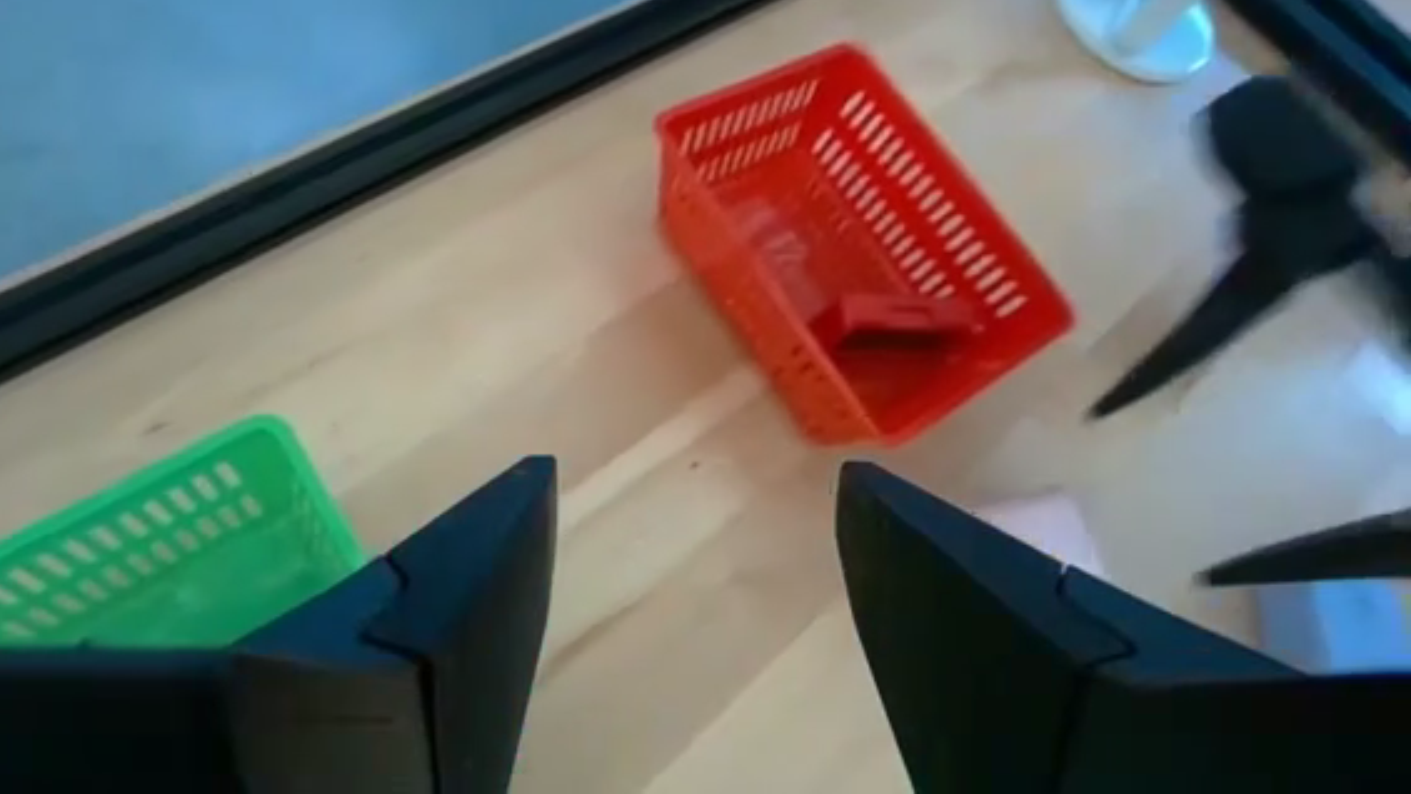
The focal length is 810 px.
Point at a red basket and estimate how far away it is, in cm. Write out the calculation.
Location: (830, 223)
Opposite edges: (731, 317), (953, 160)
Apparent size = √((953 − 731)² + (317 − 160)²) = 272 px
Actual size ≈ 11.6 cm
Depth = focal length × actual size / apparent size = 810 × 11.6 / 272 = 34.5 cm
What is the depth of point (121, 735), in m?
0.036
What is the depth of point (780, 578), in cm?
30.8
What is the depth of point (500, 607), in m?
0.077
